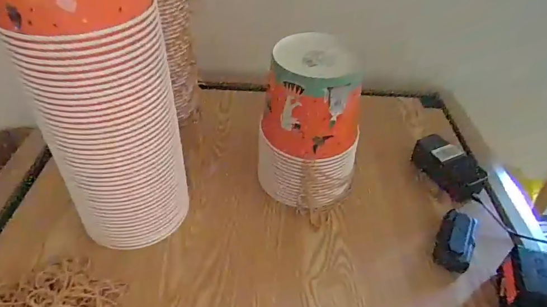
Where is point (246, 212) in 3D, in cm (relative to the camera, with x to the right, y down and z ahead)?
(-4.4, 9.8, 64.2)

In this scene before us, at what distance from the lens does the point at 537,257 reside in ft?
1.695

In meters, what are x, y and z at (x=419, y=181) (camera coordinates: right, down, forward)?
(0.275, 0.053, 0.730)

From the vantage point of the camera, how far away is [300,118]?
54.3 centimetres

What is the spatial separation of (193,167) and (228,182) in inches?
3.32

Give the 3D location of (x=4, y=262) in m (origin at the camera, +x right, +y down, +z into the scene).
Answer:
(-0.378, 0.154, 0.545)

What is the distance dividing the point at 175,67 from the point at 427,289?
0.579 meters

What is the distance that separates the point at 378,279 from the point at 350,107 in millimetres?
258

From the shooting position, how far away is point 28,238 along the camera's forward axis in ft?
1.894

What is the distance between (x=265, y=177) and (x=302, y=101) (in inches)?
7.44

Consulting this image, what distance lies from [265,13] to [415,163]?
0.473m

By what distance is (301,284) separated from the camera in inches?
21.61

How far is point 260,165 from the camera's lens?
689mm

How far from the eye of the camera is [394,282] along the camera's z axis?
565 millimetres

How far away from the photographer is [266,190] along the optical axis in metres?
0.676

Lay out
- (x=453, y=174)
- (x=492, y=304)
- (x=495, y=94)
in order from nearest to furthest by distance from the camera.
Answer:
(x=492, y=304), (x=453, y=174), (x=495, y=94)

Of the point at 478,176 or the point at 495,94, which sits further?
the point at 495,94

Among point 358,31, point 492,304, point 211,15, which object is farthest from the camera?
point 358,31

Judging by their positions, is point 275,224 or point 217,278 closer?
point 217,278

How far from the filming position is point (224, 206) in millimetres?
652

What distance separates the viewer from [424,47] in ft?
3.082

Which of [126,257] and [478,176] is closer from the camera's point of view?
[126,257]

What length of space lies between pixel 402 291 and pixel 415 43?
639mm
